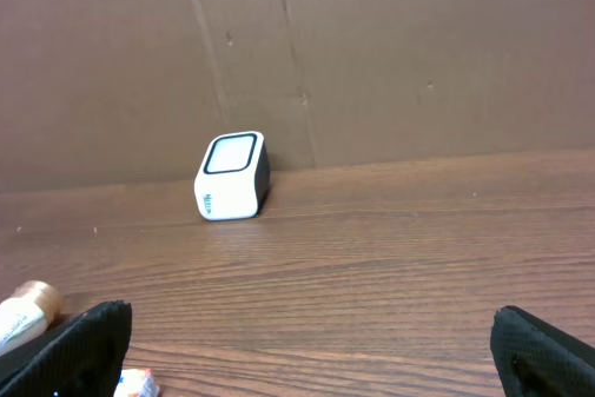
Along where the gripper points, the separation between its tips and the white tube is 8 in.
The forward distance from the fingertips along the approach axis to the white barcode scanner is 16 in.
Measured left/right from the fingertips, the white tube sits 11 in to the left.
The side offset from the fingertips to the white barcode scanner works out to 4 in to the left.
